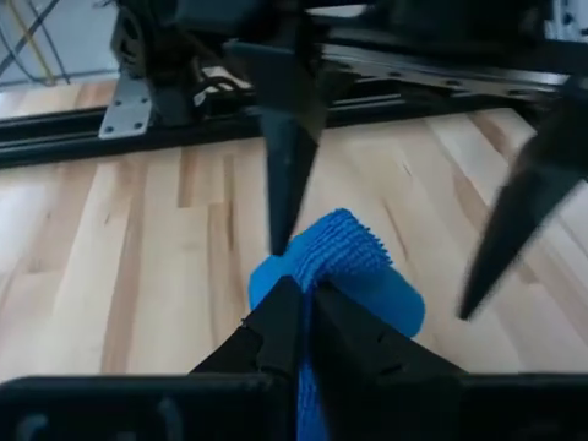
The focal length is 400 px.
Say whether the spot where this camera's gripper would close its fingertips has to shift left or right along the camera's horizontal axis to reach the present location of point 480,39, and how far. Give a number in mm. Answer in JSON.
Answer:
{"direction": "right", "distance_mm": 57}

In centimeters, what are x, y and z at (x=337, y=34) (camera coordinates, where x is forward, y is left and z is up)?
(14.8, -1.6, 6.9)

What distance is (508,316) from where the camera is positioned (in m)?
0.271

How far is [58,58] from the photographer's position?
8.398 feet

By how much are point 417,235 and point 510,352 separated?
0.341 feet

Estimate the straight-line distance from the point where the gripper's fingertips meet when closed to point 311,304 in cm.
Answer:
2.0

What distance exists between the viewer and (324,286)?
0.320ft

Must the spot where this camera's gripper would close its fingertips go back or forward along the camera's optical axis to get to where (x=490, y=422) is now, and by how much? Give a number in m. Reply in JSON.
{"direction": "back", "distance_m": 0.073}

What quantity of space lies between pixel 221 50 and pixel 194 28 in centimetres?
1.9

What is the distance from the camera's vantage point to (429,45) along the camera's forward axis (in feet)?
0.451

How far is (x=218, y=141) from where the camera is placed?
418mm

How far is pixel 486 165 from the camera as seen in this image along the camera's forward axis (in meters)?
0.378

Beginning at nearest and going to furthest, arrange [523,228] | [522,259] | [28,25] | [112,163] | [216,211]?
[523,228], [522,259], [216,211], [112,163], [28,25]

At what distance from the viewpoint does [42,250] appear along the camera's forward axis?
0.320 meters

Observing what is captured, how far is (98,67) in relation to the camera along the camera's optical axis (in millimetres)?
2435

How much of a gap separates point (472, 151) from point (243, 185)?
0.730ft

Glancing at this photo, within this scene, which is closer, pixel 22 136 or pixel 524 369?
pixel 524 369

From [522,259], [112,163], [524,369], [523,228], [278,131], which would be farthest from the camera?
[112,163]

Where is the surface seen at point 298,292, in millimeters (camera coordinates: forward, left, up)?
(94, -1, -17)

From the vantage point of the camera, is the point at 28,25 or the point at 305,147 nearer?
the point at 305,147

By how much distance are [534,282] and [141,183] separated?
34.0 centimetres

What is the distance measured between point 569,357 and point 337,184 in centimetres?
20.9

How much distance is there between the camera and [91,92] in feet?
1.652

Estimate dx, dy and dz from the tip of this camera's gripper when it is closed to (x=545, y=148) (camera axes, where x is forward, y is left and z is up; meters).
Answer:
(0.012, -0.071, 0.041)

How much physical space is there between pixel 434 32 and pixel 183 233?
25.3 centimetres

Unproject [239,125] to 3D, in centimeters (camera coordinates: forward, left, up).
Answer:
(41.1, 5.8, 9.9)
